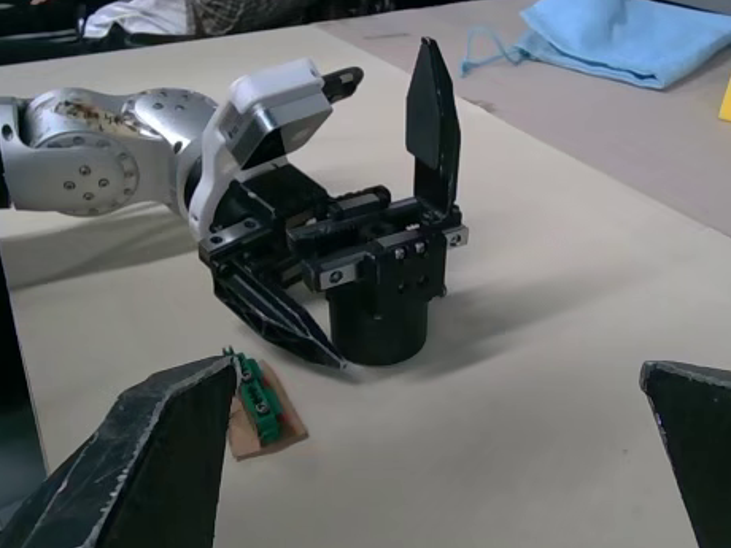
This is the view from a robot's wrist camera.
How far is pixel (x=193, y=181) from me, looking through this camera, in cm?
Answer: 33.2 centimeters.
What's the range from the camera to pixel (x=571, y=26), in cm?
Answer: 68.6 centimeters.
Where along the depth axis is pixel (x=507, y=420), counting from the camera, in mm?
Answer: 250 millimeters.
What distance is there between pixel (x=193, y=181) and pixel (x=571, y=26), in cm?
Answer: 52.7 centimeters.
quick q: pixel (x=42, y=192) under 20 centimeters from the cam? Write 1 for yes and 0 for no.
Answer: 0
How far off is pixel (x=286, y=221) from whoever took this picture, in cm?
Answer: 28.6 centimeters.
